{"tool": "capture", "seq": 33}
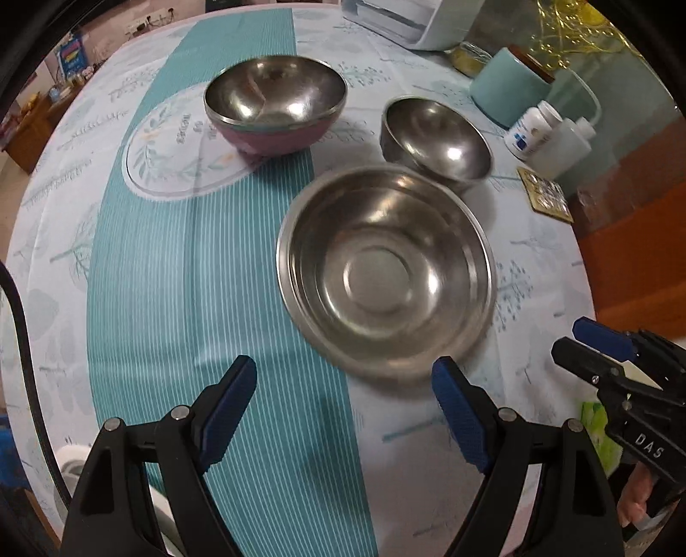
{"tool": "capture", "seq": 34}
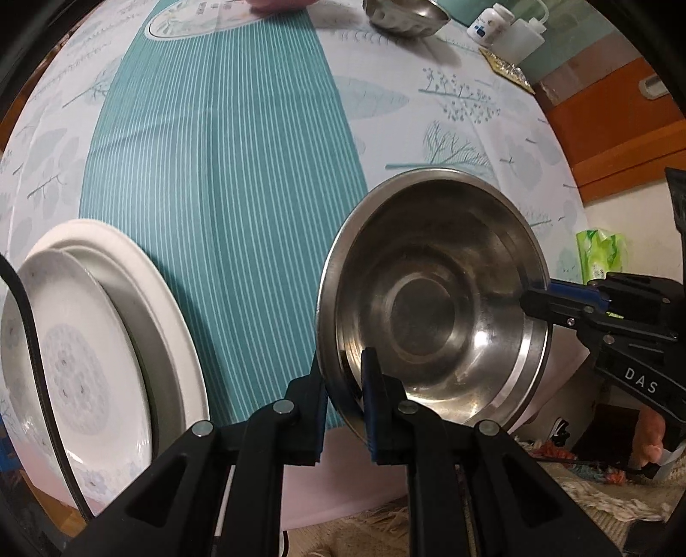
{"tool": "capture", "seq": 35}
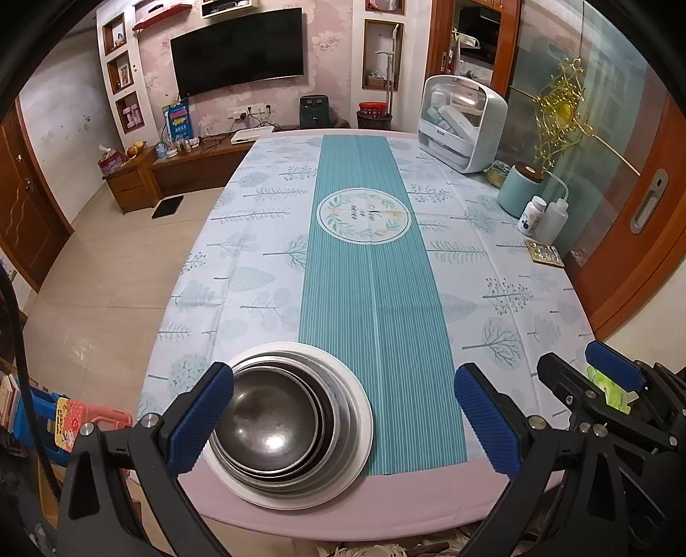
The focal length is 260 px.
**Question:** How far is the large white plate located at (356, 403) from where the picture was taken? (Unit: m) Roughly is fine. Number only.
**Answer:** 0.30

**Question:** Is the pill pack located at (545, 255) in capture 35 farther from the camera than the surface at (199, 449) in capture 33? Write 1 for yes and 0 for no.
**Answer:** 1

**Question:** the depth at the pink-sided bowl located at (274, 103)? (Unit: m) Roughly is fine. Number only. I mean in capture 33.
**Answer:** 0.19

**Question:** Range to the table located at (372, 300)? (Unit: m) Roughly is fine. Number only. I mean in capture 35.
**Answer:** 0.42

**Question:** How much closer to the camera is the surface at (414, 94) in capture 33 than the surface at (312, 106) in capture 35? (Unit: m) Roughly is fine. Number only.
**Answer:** 1.28

